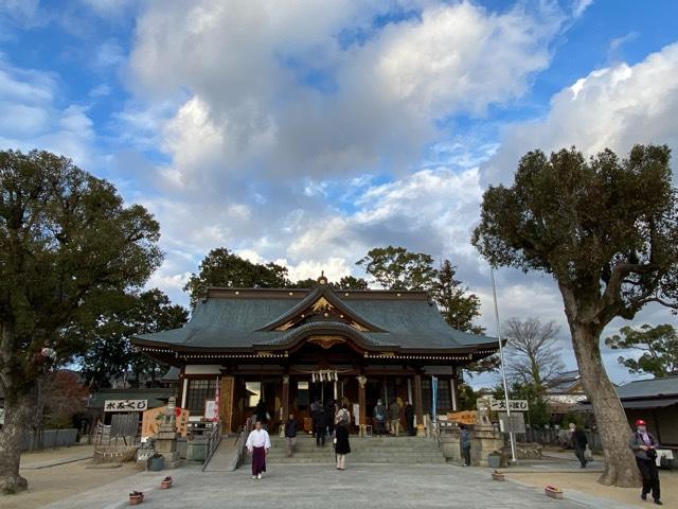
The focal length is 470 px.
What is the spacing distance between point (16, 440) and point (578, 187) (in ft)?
54.7

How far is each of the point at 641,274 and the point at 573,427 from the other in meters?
7.35

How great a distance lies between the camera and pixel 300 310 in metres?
23.2

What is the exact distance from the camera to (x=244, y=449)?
56.1 feet

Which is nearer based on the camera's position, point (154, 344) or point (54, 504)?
point (54, 504)

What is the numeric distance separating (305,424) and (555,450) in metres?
14.5

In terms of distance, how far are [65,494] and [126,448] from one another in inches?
353

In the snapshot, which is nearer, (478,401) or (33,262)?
(33,262)

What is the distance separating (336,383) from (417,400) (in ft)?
12.9

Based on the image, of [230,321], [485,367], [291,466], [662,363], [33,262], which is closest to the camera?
[33,262]

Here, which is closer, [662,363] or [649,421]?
[649,421]

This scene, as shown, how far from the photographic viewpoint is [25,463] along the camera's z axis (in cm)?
2070

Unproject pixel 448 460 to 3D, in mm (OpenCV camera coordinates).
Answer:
(4168, 7833, 17812)

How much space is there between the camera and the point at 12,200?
1307 cm

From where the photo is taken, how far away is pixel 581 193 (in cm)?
1371

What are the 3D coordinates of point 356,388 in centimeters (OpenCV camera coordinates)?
(86, 661, 2311)

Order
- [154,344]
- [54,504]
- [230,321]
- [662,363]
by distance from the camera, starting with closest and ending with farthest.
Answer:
[54,504] < [154,344] < [230,321] < [662,363]

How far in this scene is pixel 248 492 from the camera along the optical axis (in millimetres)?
10328

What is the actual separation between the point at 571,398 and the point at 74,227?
61.8 m

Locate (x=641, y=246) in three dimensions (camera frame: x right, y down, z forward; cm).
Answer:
(860, -23, 1333)

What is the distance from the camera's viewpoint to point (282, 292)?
97.6 ft

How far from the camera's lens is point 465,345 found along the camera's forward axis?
22781 mm

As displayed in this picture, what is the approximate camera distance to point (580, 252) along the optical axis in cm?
1320
